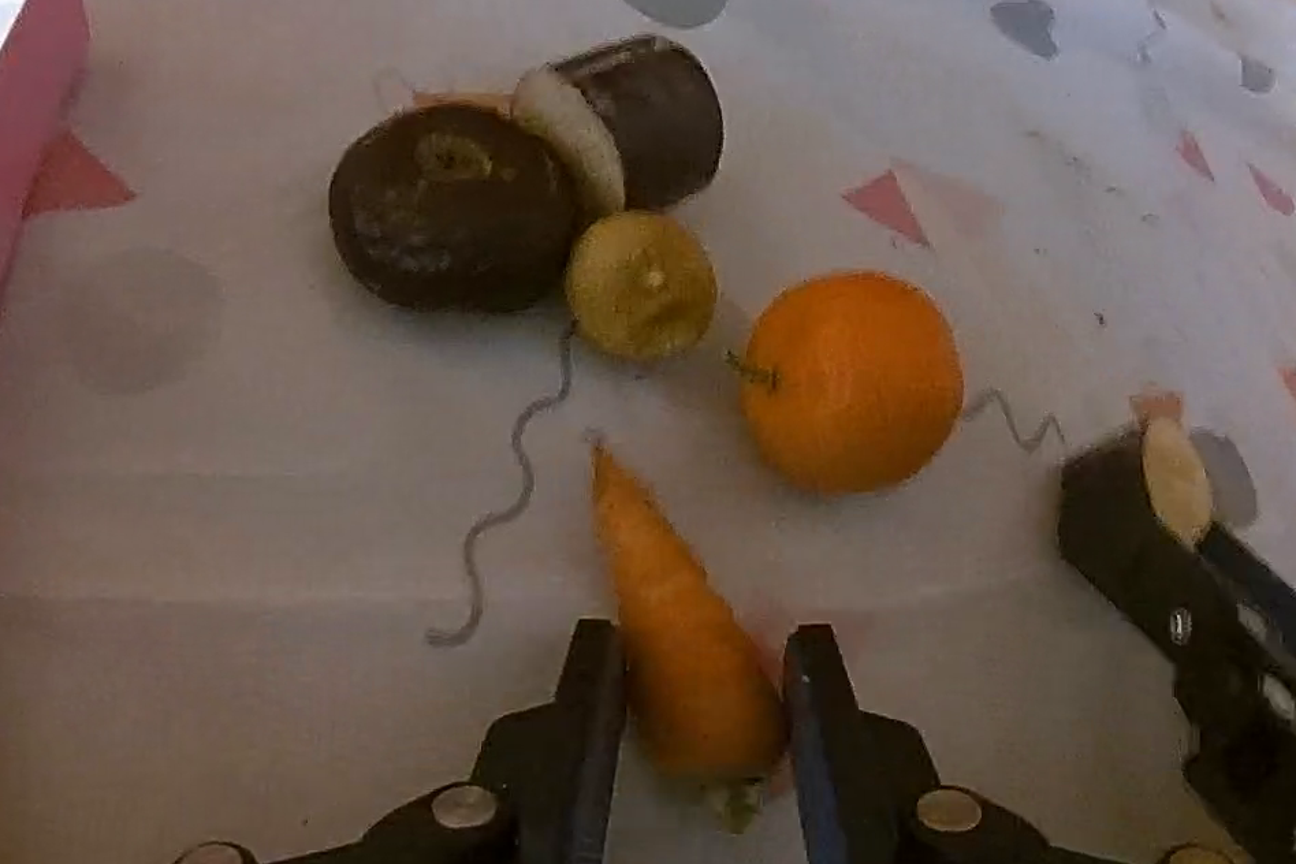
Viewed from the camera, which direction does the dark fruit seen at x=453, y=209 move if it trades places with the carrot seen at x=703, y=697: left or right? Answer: Right.
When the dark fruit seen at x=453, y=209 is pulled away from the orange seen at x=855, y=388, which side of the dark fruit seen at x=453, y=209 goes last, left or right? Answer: Right.
